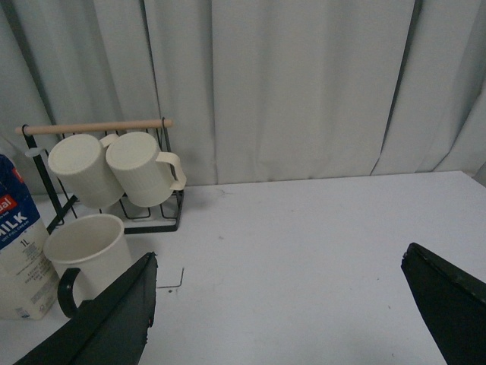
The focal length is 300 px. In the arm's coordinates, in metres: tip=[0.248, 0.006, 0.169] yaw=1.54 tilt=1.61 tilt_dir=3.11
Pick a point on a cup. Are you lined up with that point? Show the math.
Cup: at (140, 167)
Where the gripper would land if it went straight down: below the image
Error right in the image ~ -0.153 m
Error up in the image ~ 0.300 m
Image right, in the arm's axes = (cos(yaw), sin(yaw)) = (cos(1.54), sin(1.54)) = (0.031, 1.000)
Image up, in the arm's axes = (-sin(yaw), cos(yaw)) = (-1.000, 0.031)
Move = error right * image right + error up * image up = -0.153 * (0.031, 1.000) + 0.300 * (-1.000, 0.031) = (-0.305, -0.144) m
Goal = tip + move = (0.248, 0.006) + (-0.305, -0.144) = (-0.057, -0.138) m
Distance to move = sqrt((-0.305)**2 + (-0.144)**2) = 0.337 m
Lined up (within 0.02 m)? 0.337 >= 0.02, so no
